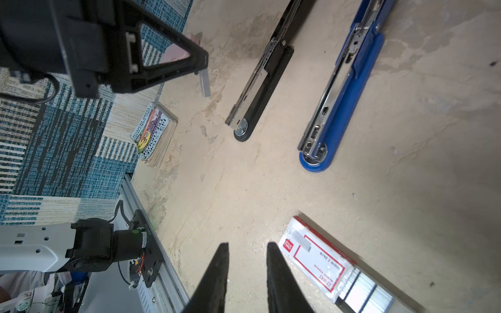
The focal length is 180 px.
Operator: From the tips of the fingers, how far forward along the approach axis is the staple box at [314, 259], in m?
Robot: approximately 0.051m
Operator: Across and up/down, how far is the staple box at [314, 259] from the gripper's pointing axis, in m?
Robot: 0.068m to the right, then 0.080m down
